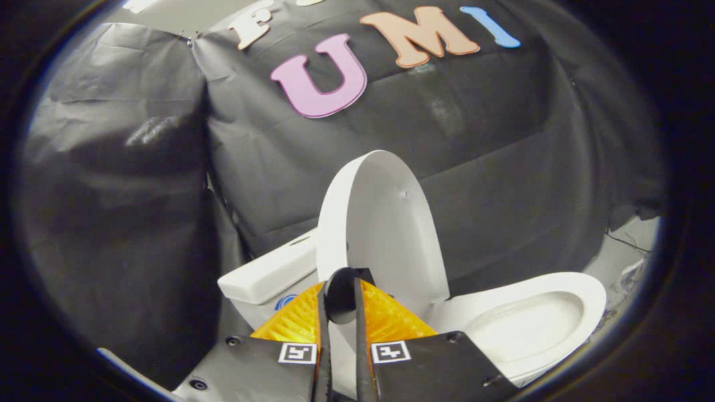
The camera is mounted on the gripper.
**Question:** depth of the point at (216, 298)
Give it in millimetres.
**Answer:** Approximately 476 millimetres.

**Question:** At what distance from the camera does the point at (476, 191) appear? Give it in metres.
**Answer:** I'd say 0.616 metres.

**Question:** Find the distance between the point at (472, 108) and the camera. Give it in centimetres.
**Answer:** Maybe 56.5 centimetres.

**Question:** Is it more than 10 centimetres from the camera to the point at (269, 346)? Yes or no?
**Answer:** No.

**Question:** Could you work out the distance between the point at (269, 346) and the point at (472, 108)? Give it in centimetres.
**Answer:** Close to 75.2 centimetres.

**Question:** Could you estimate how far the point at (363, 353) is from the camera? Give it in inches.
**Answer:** Roughly 2.5 inches from the viewpoint.

